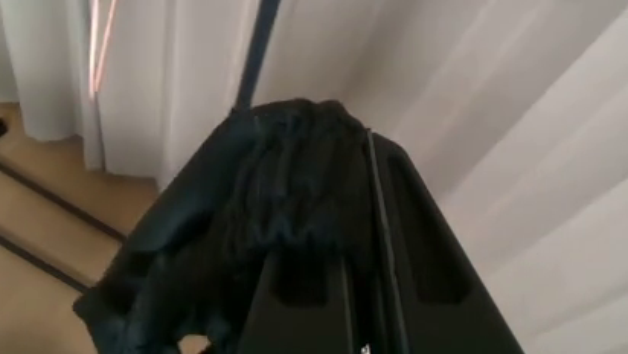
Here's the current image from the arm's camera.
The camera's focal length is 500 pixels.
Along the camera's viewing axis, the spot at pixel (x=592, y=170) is 75.0 cm out.
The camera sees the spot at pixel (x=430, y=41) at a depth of 72.4 cm.
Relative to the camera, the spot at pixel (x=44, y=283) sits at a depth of 125.8 cm.
